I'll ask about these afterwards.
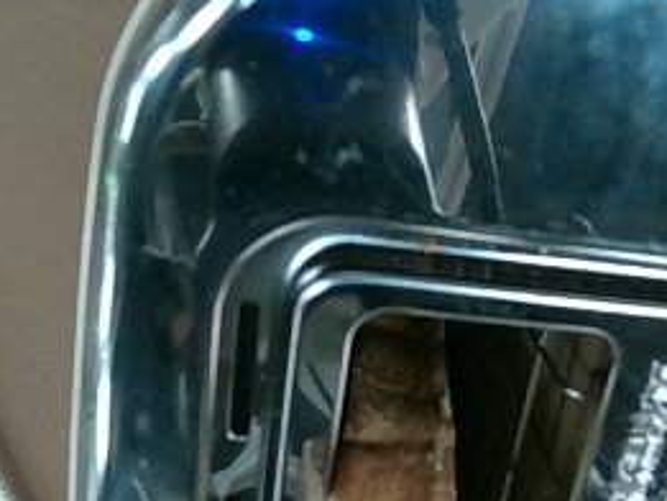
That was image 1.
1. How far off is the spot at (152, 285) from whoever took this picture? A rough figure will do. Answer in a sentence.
The spot at (152, 285) sits about 5 inches away.
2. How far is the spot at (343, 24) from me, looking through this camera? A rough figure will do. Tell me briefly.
4 inches or so.
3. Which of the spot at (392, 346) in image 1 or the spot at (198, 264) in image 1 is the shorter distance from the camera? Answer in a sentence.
The spot at (198, 264) in image 1 sits closer.
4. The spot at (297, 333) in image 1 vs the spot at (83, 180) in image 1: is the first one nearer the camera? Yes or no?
yes
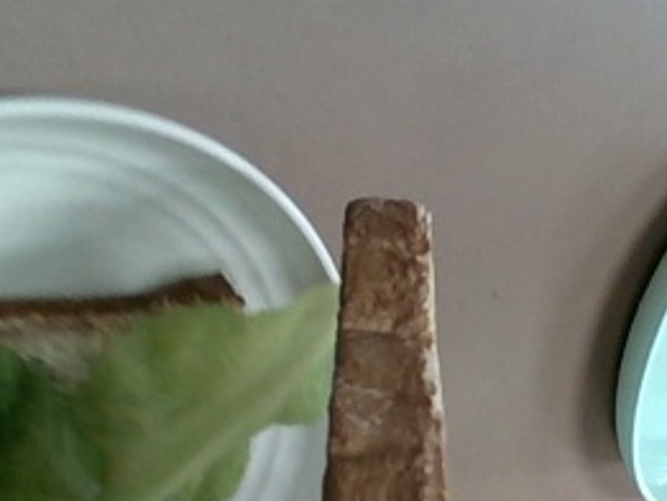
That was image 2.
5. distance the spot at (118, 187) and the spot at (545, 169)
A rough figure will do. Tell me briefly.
Roughly 7 inches in a straight line.
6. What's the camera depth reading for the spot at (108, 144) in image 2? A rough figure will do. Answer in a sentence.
That's 10 inches.
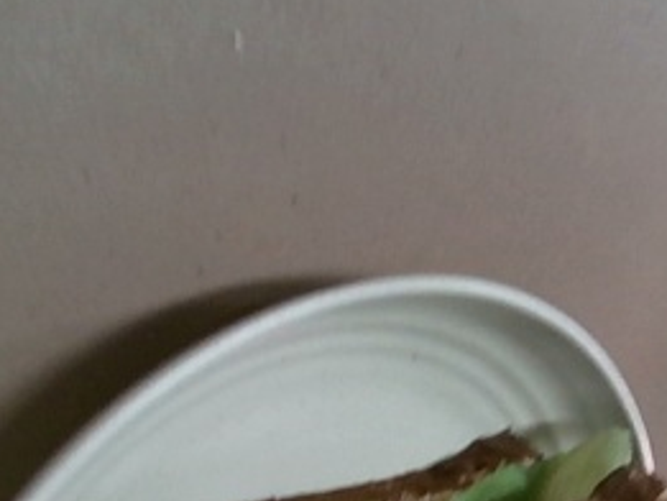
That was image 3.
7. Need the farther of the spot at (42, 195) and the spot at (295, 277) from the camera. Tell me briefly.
Probably the spot at (295, 277).
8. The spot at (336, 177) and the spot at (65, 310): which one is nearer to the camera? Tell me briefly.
Closer: the spot at (65, 310)
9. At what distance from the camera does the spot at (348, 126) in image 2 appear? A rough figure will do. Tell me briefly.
Maybe 12 inches.
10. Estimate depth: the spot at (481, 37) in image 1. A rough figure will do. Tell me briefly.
About 4 inches from the camera.
